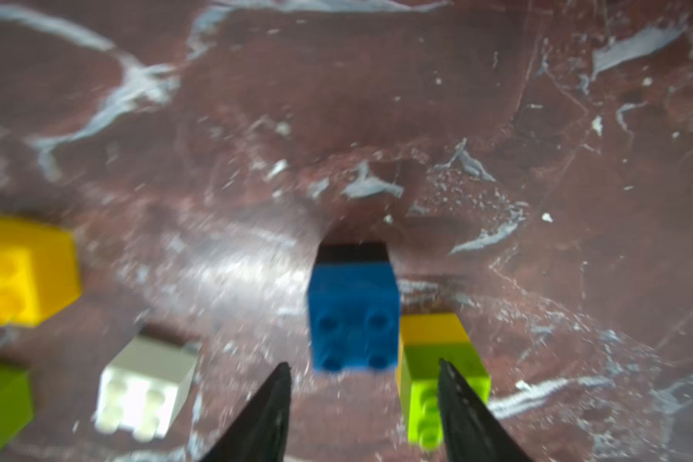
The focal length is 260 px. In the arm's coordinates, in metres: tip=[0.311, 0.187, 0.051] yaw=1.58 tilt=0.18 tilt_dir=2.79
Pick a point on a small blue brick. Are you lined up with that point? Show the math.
Small blue brick: at (352, 291)
Going straight down, the gripper lands at: (365, 374)
Error right in the image ≈ -0.004 m
Error up in the image ≈ 0.031 m
Image right, in the arm's axes = (cos(yaw), sin(yaw)) = (cos(1.58), sin(1.58)) = (-0.009, 1.000)
Image up, in the arm's axes = (-sin(yaw), cos(yaw)) = (-1.000, -0.009)
Move = error right × image right + error up × image up = -0.004 × (-0.009, 1.000) + 0.031 × (-1.000, -0.009) = (-0.031, -0.004) m
Target = tip + move = (0.311, 0.187) + (-0.031, -0.004) = (0.280, 0.183) m
Distance to move = √((-0.031)² + (-0.004)²) = 0.031 m
Lined up (within 0.02 m)? 0.031 ≥ 0.02, so no
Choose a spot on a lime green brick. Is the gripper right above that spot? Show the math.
Lime green brick: at (419, 368)
Going straight down, the gripper lands at: (365, 374)
Error right in the image ≈ 0.024 m
Error up in the image ≈ -0.007 m (as if seen from straight overhead; perspective puts the point's pixel above the landing spot)
Image right, in the arm's axes = (cos(yaw), sin(yaw)) = (cos(1.58), sin(1.58)) = (-0.009, 1.000)
Image up, in the arm's axes = (-sin(yaw), cos(yaw)) = (-1.000, -0.009)
Move = error right × image right + error up × image up = 0.024 × (-0.009, 1.000) + (-0.007) × (-1.000, -0.009) = (0.007, 0.024) m
Target = tip + move = (0.311, 0.187) + (0.007, 0.024) = (0.318, 0.211) m
Distance to move = √(0.007² + 0.024²) = 0.025 m
Lined up (within 0.02 m)? 0.025 ≥ 0.02, so no
